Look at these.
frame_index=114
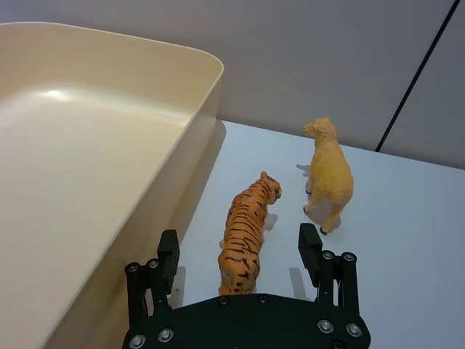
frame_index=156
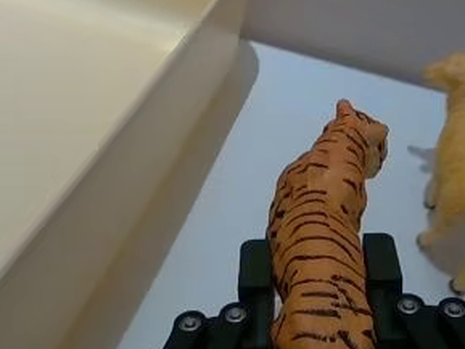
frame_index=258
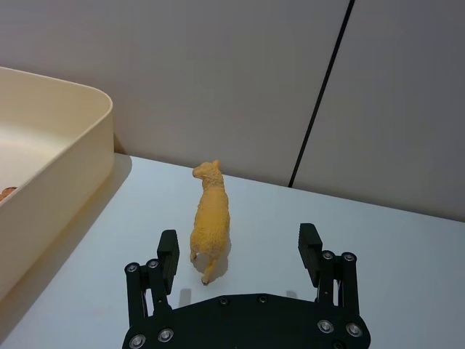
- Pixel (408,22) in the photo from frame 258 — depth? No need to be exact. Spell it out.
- two hundred fifty-five millimetres
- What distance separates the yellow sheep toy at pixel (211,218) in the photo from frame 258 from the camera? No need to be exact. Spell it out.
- two hundred eighteen millimetres
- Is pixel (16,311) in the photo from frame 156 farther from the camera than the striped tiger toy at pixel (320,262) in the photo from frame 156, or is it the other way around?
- pixel (16,311) in the photo from frame 156
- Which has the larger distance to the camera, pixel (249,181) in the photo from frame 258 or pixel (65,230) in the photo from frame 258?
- pixel (249,181) in the photo from frame 258
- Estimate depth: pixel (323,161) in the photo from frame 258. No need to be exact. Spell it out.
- three hundred forty-five millimetres
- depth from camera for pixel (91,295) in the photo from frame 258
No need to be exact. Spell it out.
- two hundred eighteen millimetres
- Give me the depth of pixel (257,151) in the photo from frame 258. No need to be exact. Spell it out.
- three hundred forty-seven millimetres
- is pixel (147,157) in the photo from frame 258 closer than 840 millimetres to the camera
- yes
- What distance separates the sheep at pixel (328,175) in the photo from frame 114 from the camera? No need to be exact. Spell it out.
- two hundred twenty-seven millimetres
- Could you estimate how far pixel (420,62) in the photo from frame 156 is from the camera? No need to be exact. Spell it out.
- three hundred sixty-four millimetres
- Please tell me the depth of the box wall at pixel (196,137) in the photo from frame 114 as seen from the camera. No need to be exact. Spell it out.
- two hundred twenty-five millimetres
